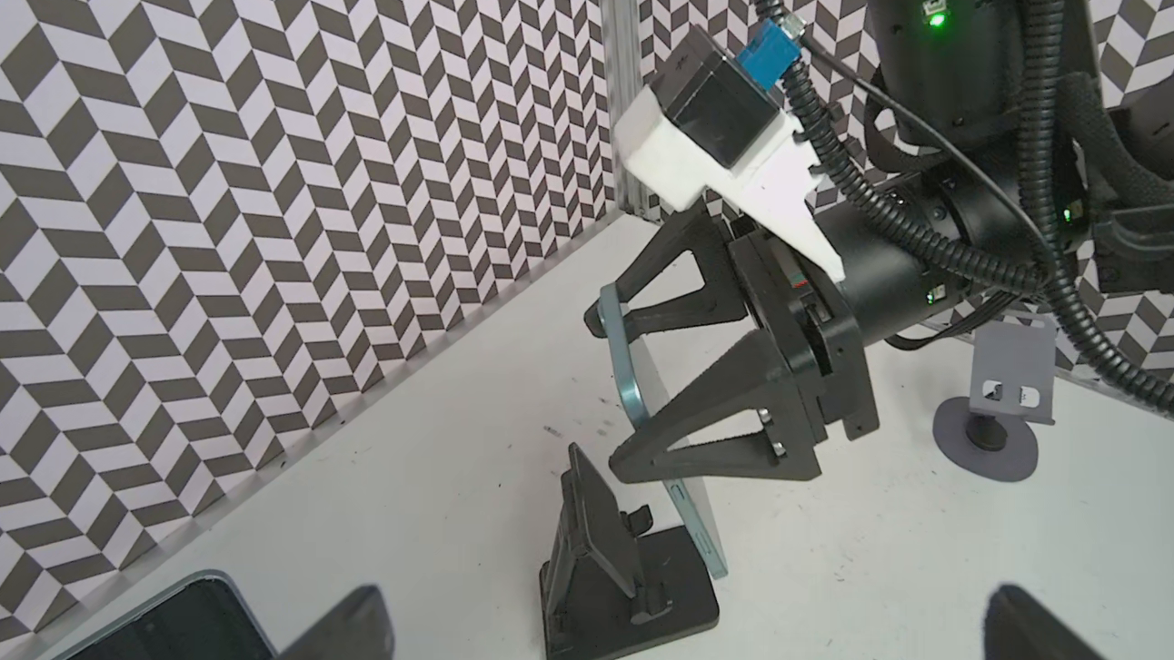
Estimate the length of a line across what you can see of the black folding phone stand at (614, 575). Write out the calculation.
Real size ≈ 13.7 cm
Edge pixels: (572, 443), (638, 650)
Size in the image = √((638 − 572)² + (650 − 443)²) = 217 px
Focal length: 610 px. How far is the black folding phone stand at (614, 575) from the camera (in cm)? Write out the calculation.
Depth = focal length × real size / size in the image = 610 × 13.7 / 217 = 38.5 cm
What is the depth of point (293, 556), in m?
0.446
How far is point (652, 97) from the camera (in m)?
0.206
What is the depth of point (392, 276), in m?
0.578
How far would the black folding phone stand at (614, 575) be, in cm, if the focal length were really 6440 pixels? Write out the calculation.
Depth = focal length × real size / size in the image = 6440 × 13.7 / 217 = 406.6 cm
